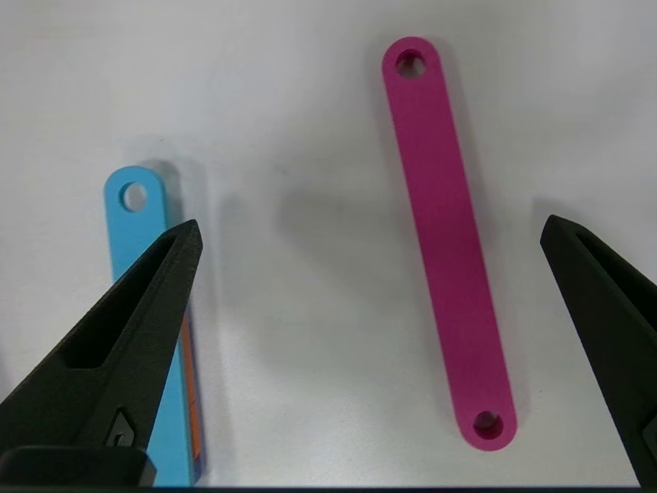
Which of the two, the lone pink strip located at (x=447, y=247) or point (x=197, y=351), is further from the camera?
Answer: point (x=197, y=351)
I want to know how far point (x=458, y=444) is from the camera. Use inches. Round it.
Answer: 6 in
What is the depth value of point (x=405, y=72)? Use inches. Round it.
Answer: 5 in
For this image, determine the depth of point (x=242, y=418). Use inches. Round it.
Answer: 6 in
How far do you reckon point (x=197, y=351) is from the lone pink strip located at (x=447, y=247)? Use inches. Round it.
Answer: 4 in
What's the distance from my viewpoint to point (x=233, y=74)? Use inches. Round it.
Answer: 6 in
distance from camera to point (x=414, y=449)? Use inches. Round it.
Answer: 6 in
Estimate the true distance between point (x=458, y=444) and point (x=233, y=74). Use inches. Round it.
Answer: 6 in
